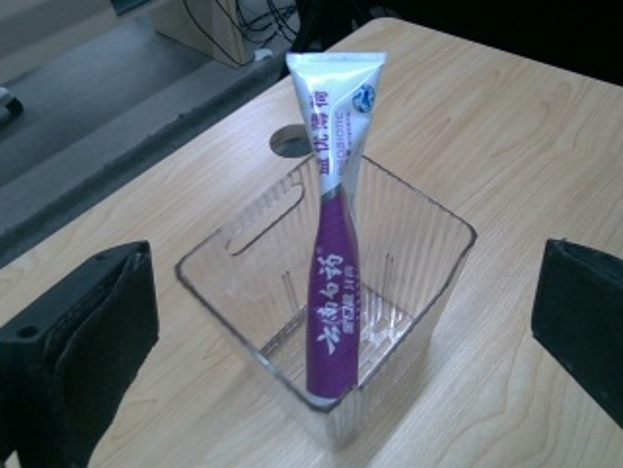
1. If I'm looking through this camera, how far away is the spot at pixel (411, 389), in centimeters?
25.5 cm.
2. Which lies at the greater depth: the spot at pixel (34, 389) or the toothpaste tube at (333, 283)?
The toothpaste tube at (333, 283) lies farther out.
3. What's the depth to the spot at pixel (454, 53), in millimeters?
Estimated at 471 mm.
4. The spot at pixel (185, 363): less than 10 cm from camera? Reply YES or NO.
NO
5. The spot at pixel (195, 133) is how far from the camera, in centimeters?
Its depth is about 139.3 cm.
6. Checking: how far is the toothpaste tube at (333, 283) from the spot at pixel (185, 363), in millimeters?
That's roughly 132 mm.
